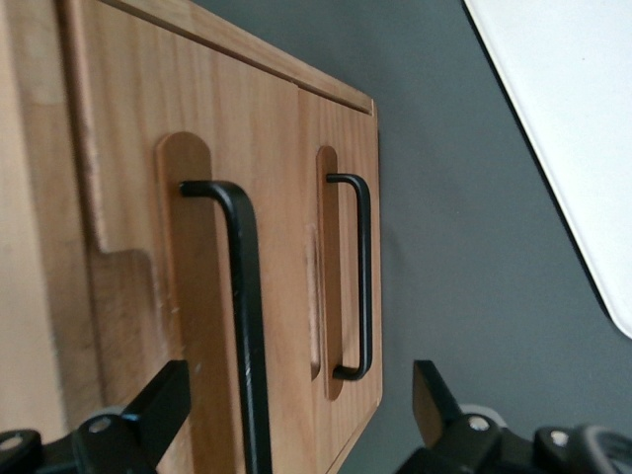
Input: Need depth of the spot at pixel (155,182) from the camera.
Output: 14.8 centimeters.
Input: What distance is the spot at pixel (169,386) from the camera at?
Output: 12.4 centimeters.
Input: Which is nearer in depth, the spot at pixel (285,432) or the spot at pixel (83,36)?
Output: The spot at pixel (83,36).
